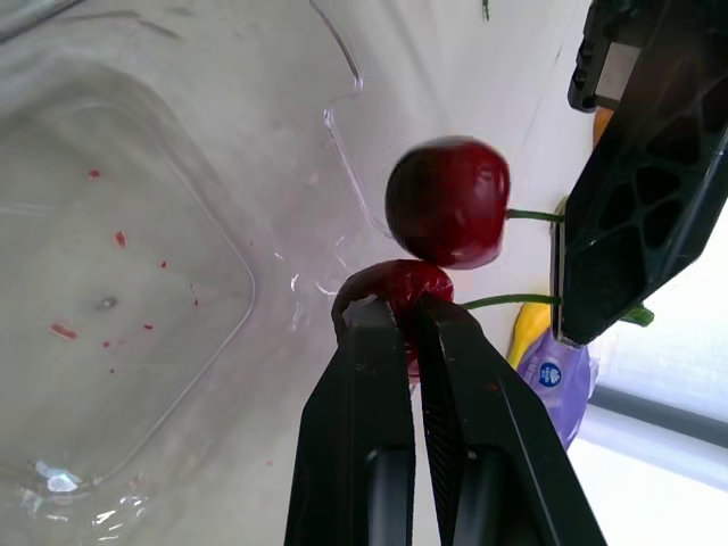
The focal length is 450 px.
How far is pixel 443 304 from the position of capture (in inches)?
3.59

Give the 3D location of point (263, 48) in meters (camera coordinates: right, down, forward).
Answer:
(-0.039, -0.087, 0.173)

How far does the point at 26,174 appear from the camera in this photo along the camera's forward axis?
4.74 inches

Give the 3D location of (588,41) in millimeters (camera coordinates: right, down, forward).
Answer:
(60, -61, 119)

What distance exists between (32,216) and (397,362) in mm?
114

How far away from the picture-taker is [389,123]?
24.0 cm

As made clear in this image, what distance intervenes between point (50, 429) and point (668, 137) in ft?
0.58

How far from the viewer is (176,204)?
155 millimetres

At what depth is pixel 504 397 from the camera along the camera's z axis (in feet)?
0.21

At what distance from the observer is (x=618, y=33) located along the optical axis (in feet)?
0.36

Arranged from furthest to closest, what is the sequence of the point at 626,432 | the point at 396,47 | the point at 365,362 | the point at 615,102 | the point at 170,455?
the point at 626,432 > the point at 396,47 > the point at 170,455 > the point at 615,102 > the point at 365,362

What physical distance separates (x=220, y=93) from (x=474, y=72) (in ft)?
0.67

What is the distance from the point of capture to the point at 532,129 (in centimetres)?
40.2

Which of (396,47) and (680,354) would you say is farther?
(680,354)

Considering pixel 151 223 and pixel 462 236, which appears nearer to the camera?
pixel 462 236

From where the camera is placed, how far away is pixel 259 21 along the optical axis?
17.0 centimetres

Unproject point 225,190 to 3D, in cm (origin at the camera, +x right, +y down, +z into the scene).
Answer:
(-5.2, -3.1, 16.9)

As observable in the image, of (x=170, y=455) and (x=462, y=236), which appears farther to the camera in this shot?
(x=170, y=455)

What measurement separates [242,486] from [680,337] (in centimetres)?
79.2

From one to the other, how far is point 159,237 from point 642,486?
0.79 m

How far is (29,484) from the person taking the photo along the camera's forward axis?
0.437 ft

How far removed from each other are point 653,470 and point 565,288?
0.77m

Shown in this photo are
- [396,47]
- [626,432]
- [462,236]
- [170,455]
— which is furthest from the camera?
[626,432]
